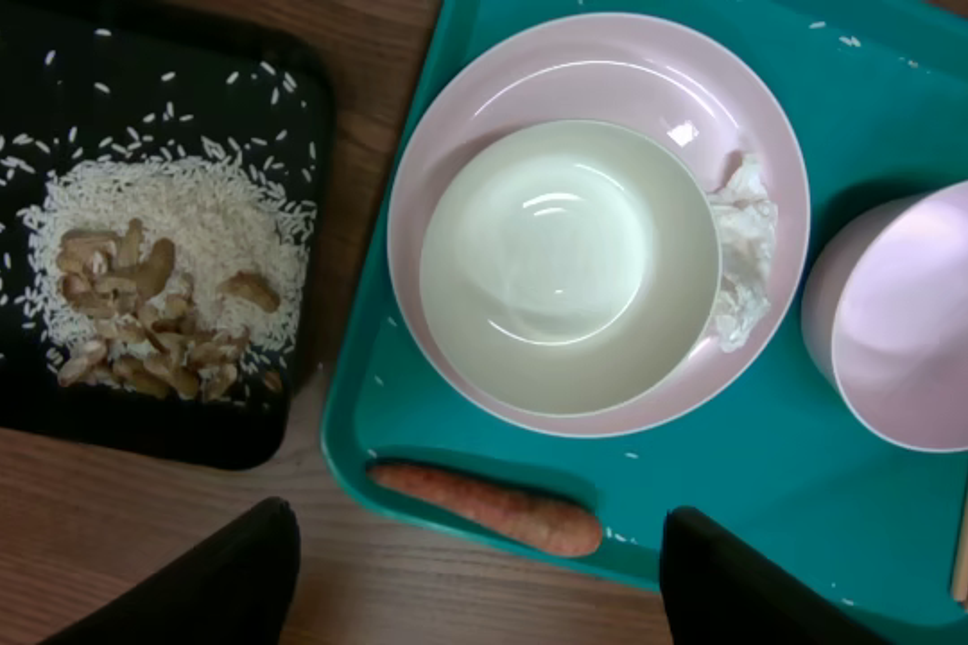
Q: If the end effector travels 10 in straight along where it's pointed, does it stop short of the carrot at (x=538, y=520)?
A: No
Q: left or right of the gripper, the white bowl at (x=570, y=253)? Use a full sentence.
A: In the photo, the white bowl at (x=570, y=253) is found to the right of the gripper.
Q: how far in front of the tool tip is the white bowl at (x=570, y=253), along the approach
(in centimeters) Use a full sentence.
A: Measured along the approach axis, the fingertips are short of the white bowl at (x=570, y=253) by 18.9 cm.
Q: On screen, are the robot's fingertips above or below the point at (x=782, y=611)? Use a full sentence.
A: The robot's fingertips appear above the point at (x=782, y=611) in the photo.
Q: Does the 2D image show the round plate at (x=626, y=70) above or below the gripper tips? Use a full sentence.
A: In the 2D image, the round plate at (x=626, y=70) is above the gripper tips.
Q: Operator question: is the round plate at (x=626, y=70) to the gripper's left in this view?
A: No
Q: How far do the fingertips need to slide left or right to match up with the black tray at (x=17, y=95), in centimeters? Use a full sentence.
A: Seen from the wrist camera, the black tray at (x=17, y=95) is offset from the fingertips by 20.5 cm left.
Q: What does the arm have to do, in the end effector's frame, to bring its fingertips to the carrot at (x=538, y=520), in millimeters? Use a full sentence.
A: The hand-frame displacement from the fingertips to the carrot at (x=538, y=520) is 29 mm right, 145 mm down and 149 mm forward.
